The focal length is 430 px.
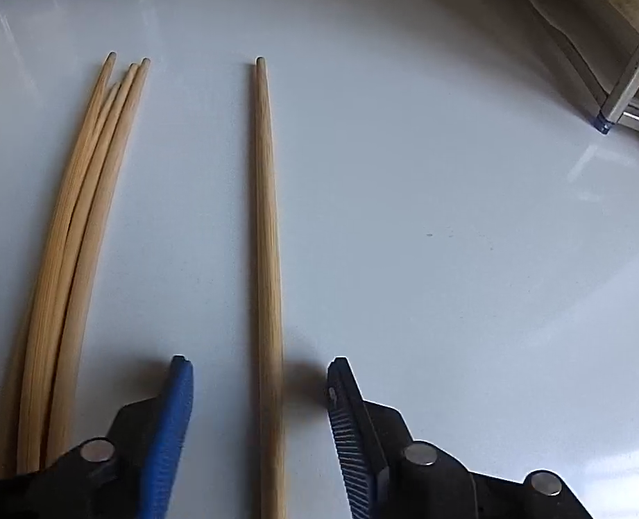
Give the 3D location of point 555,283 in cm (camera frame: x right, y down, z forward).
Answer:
(9.8, 0.9, 15.7)

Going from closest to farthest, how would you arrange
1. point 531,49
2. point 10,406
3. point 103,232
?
point 10,406
point 103,232
point 531,49

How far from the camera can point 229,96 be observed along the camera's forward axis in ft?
0.611

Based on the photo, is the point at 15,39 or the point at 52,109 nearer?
the point at 52,109

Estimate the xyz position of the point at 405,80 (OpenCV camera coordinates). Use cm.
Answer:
(4.8, -9.4, 20.9)

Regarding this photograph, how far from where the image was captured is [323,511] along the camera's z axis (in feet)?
0.351

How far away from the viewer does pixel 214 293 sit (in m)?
0.136

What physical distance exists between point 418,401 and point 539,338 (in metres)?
0.056

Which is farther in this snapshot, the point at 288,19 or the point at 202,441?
the point at 288,19

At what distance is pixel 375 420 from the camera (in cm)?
8.9

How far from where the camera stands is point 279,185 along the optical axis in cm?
16.2

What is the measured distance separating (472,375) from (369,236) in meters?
0.061

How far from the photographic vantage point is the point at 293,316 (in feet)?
0.446

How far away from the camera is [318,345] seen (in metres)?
0.132

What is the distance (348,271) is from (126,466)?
98mm

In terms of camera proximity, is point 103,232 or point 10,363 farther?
point 103,232

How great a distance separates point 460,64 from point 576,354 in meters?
0.173

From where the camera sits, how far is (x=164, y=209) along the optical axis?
0.150 metres

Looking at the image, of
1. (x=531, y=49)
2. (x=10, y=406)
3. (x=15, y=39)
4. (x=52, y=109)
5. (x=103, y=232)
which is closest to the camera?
(x=10, y=406)

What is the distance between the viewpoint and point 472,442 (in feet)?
0.400

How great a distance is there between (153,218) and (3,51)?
0.658 ft

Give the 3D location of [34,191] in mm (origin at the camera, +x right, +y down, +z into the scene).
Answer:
(-118, -30, 148)

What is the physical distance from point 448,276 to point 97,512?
0.132 meters
